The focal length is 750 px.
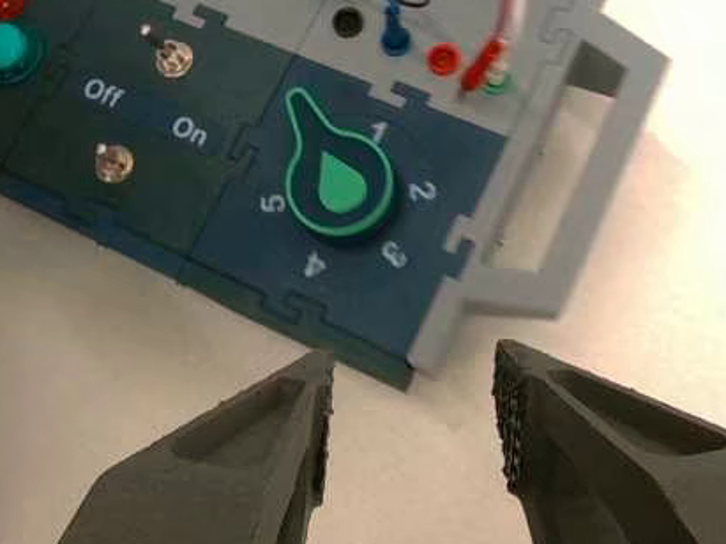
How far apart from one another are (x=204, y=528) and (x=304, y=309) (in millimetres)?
228

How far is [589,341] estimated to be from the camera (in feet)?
1.219

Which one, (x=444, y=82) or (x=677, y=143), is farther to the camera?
(x=677, y=143)

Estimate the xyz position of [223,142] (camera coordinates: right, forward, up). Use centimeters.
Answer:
(-6.0, 32.1, 5.6)

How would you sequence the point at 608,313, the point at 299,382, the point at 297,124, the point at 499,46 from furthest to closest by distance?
the point at 608,313 > the point at 297,124 > the point at 499,46 > the point at 299,382

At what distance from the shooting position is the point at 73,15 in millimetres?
344

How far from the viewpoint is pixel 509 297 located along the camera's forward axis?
0.960 ft

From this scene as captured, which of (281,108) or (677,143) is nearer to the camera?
(281,108)

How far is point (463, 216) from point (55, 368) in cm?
23.9

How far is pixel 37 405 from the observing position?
1.315ft

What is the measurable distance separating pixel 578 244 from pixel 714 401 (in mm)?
129

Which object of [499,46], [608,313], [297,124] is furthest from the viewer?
[608,313]

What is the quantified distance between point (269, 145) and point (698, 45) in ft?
0.792

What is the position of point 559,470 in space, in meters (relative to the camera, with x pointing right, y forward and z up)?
(0.029, 0.114, -0.030)

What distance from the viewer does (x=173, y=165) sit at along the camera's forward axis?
1.056 feet

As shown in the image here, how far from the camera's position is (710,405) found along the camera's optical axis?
1.176 feet

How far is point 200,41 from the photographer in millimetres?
333

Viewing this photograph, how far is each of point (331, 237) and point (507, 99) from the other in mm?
95

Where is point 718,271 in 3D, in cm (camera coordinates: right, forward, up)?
(17.6, 37.0, 0.1)

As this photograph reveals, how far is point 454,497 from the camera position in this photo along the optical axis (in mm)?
364

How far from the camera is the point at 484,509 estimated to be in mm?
361

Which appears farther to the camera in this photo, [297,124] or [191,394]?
[191,394]

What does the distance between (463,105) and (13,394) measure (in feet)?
0.921
